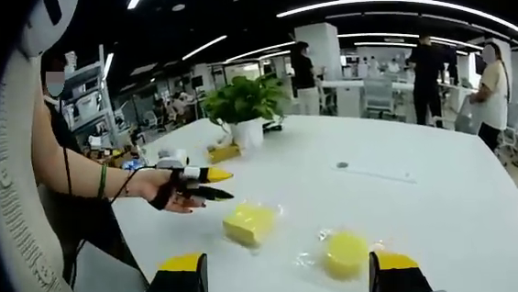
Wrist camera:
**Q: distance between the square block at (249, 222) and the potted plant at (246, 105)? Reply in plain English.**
Straight-line distance, the square block at (249, 222) to the potted plant: 51.0 centimeters.

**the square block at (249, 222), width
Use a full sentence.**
The breadth of the square block at (249, 222) is about 9.2 centimeters.

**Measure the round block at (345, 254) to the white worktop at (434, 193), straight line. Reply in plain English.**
Straight-line distance, the round block at (345, 254) to the white worktop: 33.4 centimeters.

